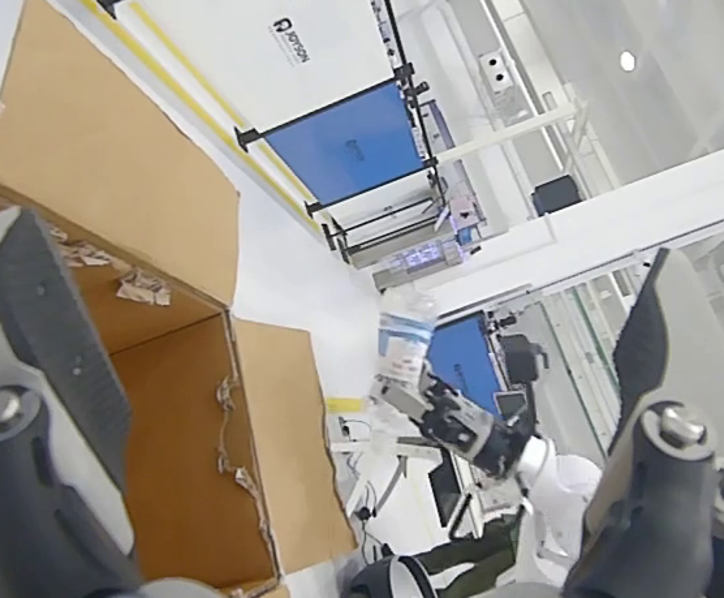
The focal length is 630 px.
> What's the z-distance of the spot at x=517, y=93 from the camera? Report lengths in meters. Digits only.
6.851
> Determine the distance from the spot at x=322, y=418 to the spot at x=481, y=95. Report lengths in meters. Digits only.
6.709
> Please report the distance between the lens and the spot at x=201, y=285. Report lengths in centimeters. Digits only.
52.9
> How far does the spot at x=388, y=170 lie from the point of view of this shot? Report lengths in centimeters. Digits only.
453.0
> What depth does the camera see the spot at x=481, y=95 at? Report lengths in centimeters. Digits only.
677.8
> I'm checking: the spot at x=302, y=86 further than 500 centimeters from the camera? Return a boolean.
False
